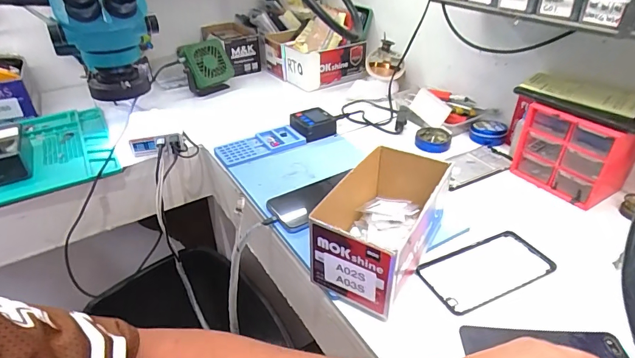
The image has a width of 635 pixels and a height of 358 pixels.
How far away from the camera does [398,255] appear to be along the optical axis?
14.01 inches

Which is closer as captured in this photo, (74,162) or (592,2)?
(592,2)

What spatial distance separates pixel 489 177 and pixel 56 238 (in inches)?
27.70

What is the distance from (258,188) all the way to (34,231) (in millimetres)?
367

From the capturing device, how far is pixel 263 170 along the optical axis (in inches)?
24.84

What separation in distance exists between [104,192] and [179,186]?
0.122 meters

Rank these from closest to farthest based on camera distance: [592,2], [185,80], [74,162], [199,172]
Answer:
[592,2] < [74,162] < [199,172] < [185,80]

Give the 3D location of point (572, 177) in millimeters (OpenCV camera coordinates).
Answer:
(358, -2, 552)

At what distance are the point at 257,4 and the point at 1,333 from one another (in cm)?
102.6

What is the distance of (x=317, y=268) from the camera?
0.425 meters

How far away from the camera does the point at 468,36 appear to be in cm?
69.3

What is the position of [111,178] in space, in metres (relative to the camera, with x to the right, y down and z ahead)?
(-0.334, 0.000, 0.637)

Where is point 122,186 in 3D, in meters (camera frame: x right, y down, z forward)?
(-0.327, 0.012, 0.660)

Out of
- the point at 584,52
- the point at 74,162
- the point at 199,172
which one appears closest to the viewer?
the point at 584,52

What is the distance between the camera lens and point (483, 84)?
0.751 meters

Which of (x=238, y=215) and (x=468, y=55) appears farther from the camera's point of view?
(x=468, y=55)

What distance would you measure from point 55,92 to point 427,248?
0.850 m

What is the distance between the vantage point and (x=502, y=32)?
0.641 metres

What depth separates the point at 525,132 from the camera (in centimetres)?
59.3

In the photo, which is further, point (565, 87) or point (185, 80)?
point (185, 80)

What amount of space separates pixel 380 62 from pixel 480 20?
0.252 metres

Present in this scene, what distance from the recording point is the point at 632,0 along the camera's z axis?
0.407 meters

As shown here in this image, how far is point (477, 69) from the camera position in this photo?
750 mm
